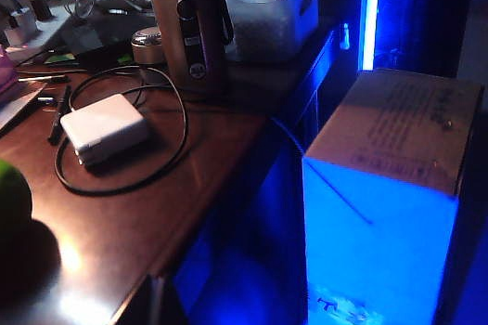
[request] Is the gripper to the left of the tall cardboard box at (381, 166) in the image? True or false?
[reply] True
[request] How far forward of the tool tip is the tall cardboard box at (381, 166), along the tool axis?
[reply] 20.2 centimetres
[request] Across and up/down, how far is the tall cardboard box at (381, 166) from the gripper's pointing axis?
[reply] Right 14.8 centimetres, down 12.2 centimetres
